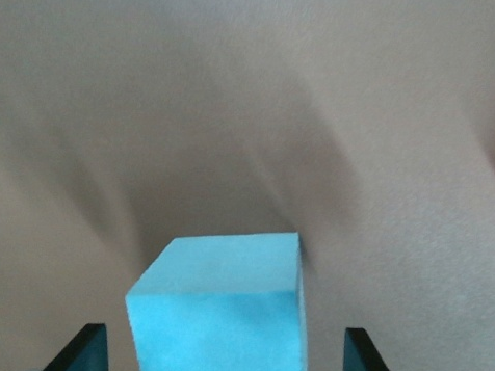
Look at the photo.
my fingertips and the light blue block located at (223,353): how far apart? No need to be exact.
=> 0.02 meters
